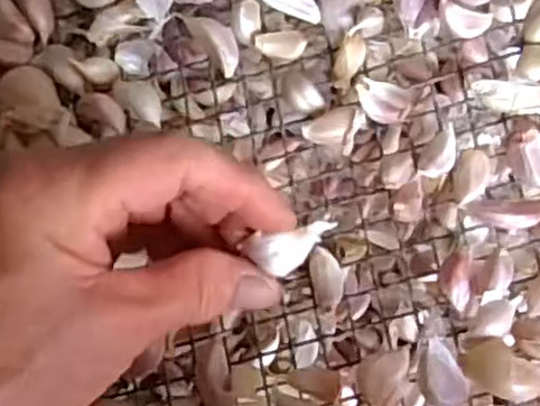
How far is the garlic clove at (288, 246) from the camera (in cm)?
25.1
